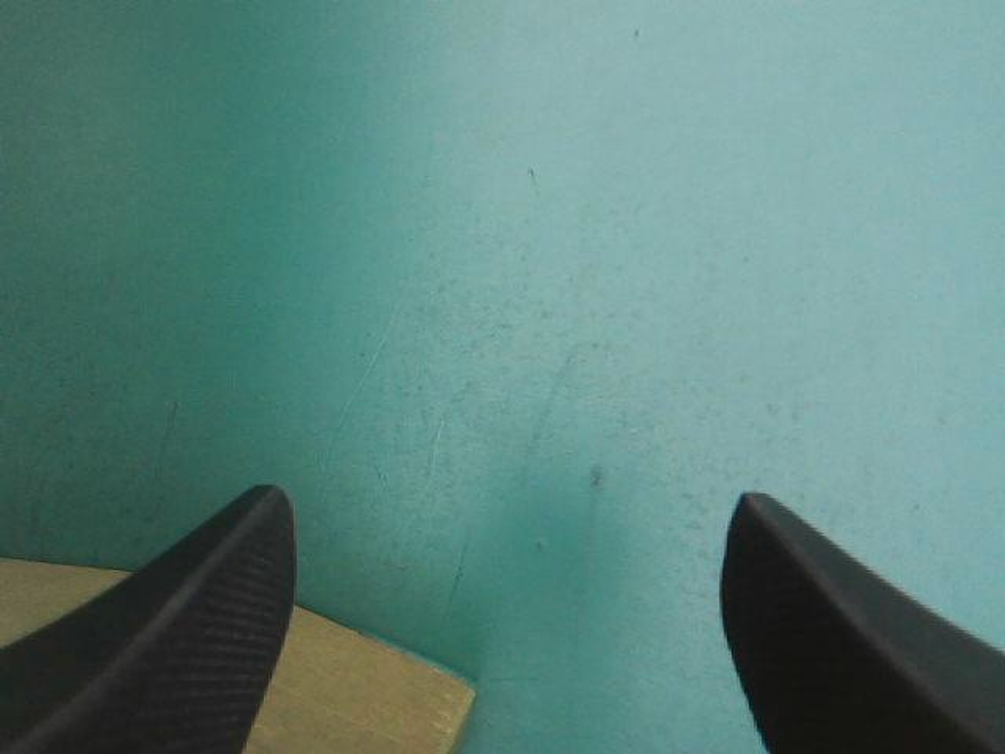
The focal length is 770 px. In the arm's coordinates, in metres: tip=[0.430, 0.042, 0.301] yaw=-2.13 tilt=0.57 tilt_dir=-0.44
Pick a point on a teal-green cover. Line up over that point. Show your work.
Teal-green cover: pixel (628, 236)
Going straight down, the gripper lands at: (541, 519)
Gap right in the image ~ 0.039 m
Gap up in the image ~ 0.130 m
Image right, in the arm's axes = (cos(yaw), sin(yaw)) = (cos(-2.13), sin(-2.13)) = (-0.531, -0.848)
Image up, in the arm's axes = (-sin(yaw), cos(yaw)) = (0.848, -0.531)
Move = gap right * image right + gap up * image up = 0.039 * (-0.531, -0.848) + 0.130 * (0.848, -0.531) = (0.090, -0.102) m
Target = tip + move = (0.430, 0.042) + (0.090, -0.102) = (0.520, -0.060) m
Length of the move = sqrt(0.090**2 + (-0.102)**2) = 0.136 m
Lined up before moving (within 0.02 m)? 0.136 >= 0.02, so no
